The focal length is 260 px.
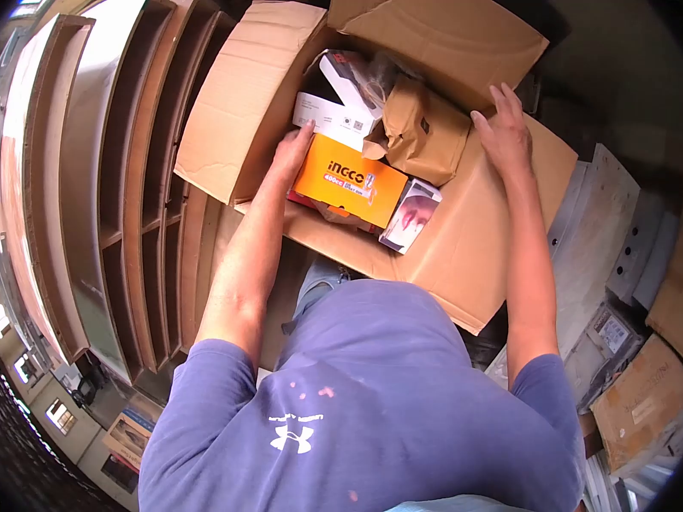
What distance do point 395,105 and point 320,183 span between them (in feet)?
0.766

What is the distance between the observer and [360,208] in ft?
1.751

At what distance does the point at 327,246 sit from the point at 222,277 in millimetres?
236

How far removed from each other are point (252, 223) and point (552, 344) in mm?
465

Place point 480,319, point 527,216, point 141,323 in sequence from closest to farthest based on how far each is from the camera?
point 527,216
point 480,319
point 141,323

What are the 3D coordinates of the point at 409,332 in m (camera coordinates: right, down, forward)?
(0.082, 0.091, 0.297)

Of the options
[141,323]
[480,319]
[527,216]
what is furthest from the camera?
[141,323]

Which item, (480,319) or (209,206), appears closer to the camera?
(480,319)

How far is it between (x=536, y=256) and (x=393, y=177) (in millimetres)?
328

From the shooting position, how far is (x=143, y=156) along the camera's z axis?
43.4cm

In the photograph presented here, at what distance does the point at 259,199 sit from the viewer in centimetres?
39.8

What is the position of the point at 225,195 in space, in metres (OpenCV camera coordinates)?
(-0.227, -0.119, 0.469)

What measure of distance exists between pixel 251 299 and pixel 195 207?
1.750 ft

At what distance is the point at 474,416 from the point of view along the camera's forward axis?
19.4cm

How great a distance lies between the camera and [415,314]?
1.063 feet

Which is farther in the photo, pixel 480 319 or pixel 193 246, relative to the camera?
pixel 193 246

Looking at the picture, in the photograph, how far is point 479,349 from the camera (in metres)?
1.008

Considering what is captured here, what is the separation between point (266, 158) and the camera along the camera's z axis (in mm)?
501

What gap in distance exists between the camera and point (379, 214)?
0.547 metres

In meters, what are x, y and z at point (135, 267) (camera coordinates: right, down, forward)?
(-0.557, 0.033, 0.549)

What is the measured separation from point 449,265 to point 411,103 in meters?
0.344

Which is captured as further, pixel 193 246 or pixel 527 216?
pixel 193 246

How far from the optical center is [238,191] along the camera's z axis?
18.93 inches
